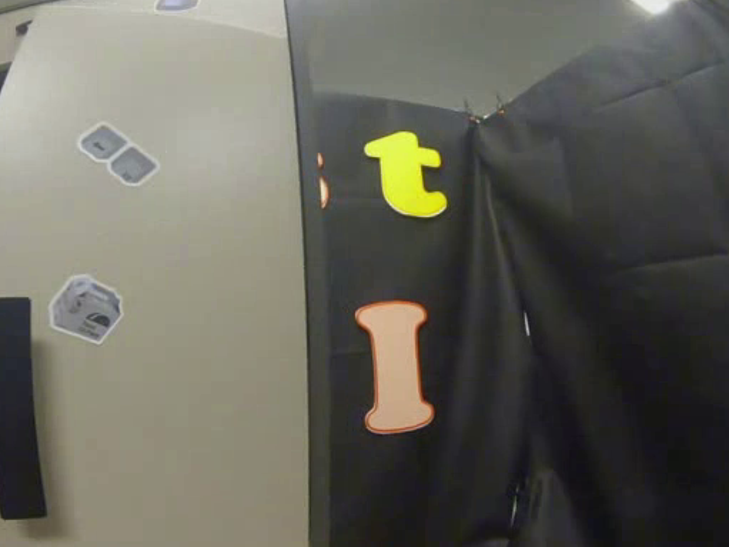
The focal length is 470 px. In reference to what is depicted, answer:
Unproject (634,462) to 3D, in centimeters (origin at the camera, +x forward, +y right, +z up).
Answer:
(68.1, 53.3, -34.2)

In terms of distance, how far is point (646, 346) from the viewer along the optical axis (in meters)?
0.693

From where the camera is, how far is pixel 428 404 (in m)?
0.982

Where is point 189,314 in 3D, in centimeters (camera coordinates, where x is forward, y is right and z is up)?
(28.7, -11.7, -2.9)

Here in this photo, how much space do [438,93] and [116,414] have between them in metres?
1.342

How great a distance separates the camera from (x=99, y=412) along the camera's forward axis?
0.243 metres

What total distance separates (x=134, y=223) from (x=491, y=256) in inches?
38.26

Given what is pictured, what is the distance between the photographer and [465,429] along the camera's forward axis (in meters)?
0.990

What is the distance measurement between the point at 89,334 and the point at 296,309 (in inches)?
5.72

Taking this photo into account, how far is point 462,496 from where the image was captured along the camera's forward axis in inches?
36.37

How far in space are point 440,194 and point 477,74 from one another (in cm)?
56.3

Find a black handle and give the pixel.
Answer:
(10, 407)

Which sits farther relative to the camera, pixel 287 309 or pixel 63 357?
pixel 287 309

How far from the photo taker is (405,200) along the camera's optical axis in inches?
43.89

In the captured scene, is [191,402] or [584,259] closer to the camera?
[191,402]

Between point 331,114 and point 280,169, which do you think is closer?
point 280,169

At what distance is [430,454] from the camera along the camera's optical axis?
963mm

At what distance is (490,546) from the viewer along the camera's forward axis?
0.878 metres
